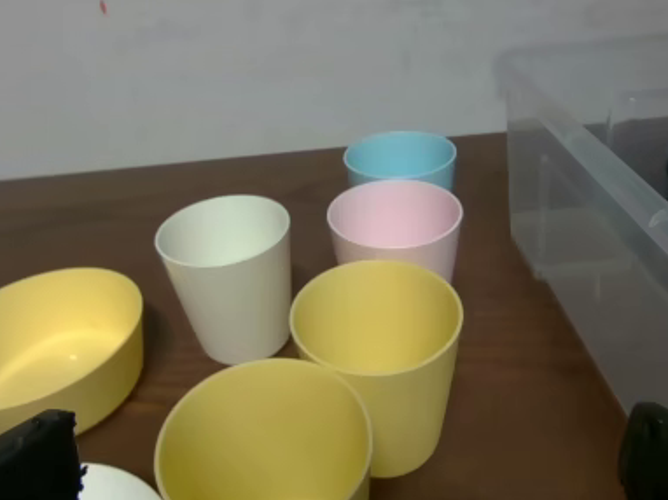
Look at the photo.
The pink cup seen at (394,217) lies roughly twenty-seven centimetres from the fingertips.
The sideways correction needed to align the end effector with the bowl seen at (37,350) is twenty centimetres left.
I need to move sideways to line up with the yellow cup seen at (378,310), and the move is two centimetres right.
